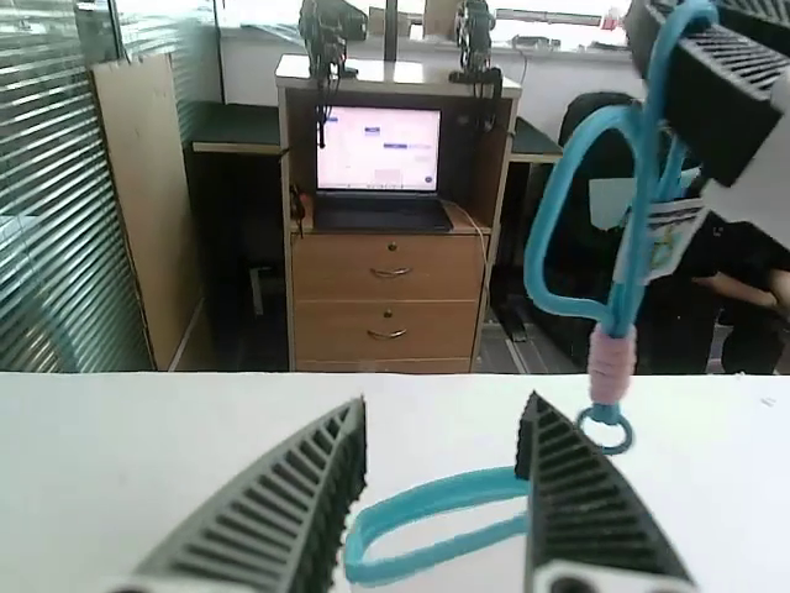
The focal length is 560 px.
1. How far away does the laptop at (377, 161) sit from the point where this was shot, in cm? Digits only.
183.0
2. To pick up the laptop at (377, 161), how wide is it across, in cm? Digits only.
39.8
